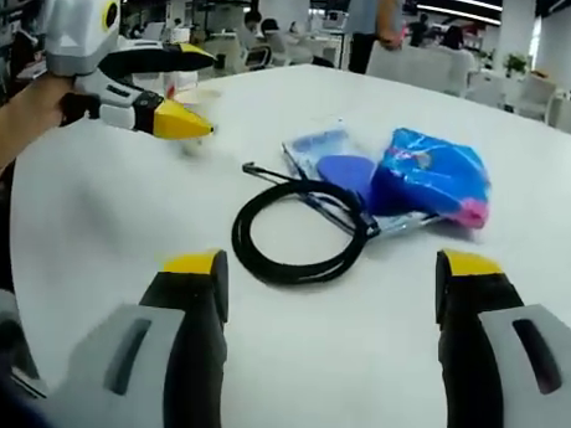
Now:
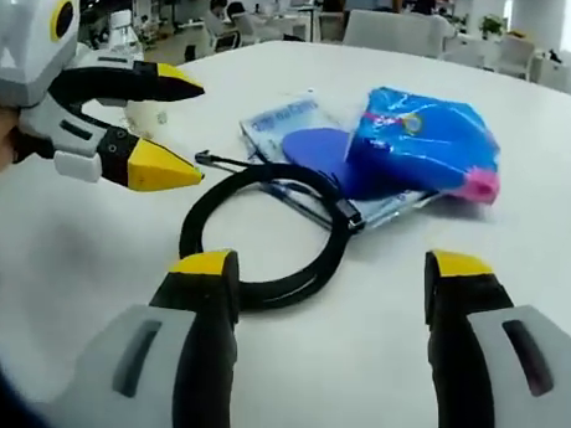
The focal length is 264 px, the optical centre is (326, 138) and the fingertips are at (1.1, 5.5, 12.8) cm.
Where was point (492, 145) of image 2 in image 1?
[485, 181]
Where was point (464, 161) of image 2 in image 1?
[462, 193]
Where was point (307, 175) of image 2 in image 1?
[337, 191]
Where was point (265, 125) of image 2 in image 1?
[303, 148]
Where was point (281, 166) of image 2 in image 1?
[316, 183]
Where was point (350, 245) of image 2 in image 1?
[367, 246]
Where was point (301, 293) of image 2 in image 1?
[324, 277]
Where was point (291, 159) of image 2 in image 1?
[324, 177]
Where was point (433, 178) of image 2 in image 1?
[436, 203]
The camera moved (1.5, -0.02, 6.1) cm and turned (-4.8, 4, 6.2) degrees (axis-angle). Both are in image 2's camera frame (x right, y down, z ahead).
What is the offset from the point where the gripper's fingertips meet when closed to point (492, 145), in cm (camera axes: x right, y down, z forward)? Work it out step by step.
In image 1: (485, 181)
Lens distortion: too large to triangulate
Estimated depth ≈ 23.8 cm
Right of the camera ≈ 17.3 cm
Down from the camera ≈ 0.8 cm
From the fingertips = (right, down, depth) - fingertips = (17.3, 0.8, 23.8) - (1.1, 5.5, 12.8) = (16.2, -4.7, 11.0) cm
Would the fingertips close on that exact spot? no
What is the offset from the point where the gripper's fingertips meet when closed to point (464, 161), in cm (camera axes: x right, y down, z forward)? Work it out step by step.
In image 1: (462, 193)
Lens distortion: too large to triangulate
Estimated depth ≈ 22.3 cm
Right of the camera ≈ 12.9 cm
Down from the camera ≈ 2.2 cm
From the fingertips = (right, down, depth) - fingertips = (12.9, 2.2, 22.3) - (1.1, 5.5, 12.8) = (11.8, -3.3, 9.5) cm
Would the fingertips close on that exact spot? no
